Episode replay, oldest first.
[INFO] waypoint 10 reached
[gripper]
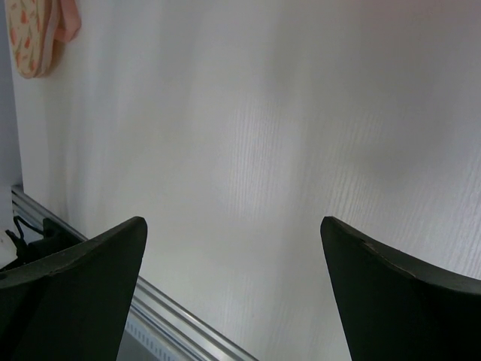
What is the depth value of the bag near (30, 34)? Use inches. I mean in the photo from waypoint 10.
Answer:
20.3
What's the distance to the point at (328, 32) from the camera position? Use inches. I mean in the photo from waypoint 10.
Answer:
9.9
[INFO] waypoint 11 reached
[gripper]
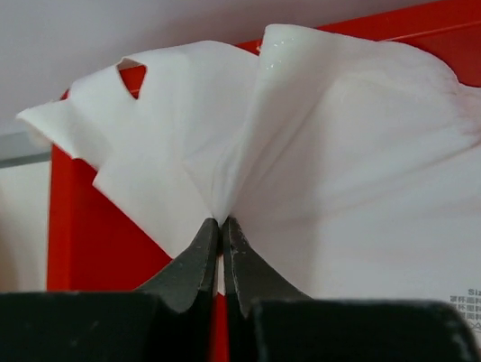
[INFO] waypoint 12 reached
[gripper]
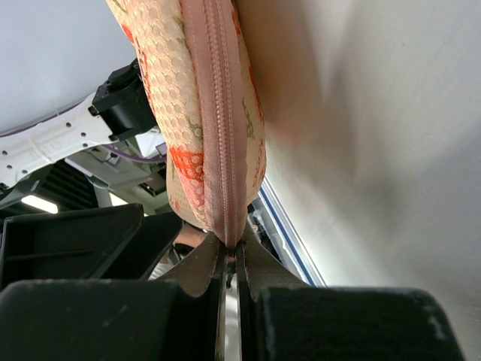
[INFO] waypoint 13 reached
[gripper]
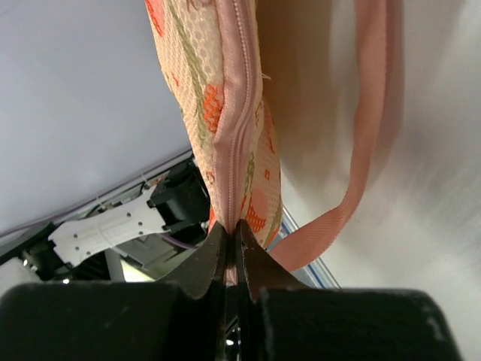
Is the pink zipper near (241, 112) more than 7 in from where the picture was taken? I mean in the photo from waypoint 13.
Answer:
No.
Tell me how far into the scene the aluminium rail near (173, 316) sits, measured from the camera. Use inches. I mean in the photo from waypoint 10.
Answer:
17.9
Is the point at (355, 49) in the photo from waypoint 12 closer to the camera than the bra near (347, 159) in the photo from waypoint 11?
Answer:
Yes.
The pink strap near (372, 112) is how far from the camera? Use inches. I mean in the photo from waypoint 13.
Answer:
4.5
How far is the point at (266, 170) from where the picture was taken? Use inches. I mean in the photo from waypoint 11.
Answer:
5.9
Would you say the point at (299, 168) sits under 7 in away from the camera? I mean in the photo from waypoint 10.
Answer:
No.
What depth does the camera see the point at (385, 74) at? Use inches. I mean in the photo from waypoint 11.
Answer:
5.4
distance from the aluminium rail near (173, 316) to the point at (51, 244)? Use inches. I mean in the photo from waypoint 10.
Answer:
12.7
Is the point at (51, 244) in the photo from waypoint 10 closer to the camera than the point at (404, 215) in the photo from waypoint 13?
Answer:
No.
